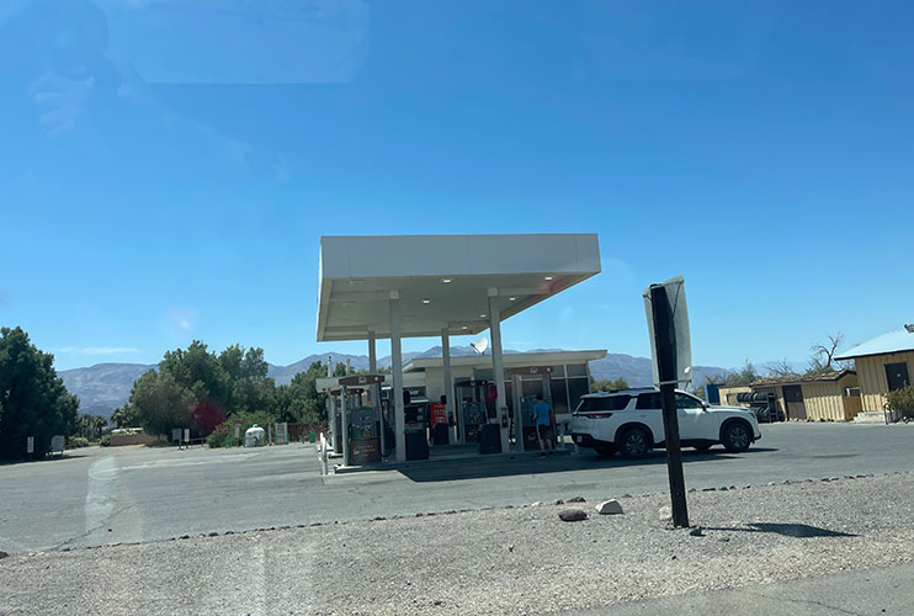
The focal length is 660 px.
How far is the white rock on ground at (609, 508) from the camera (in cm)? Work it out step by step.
Endpoints: (595, 508), (622, 507)
True size ≈ 34.6 cm
Apparent size = √((622 − 595)² + (508 − 507)²) = 27 px
Depth = focal length × true size / apparent size = 660 × 34.6 / 27 = 845.8 cm
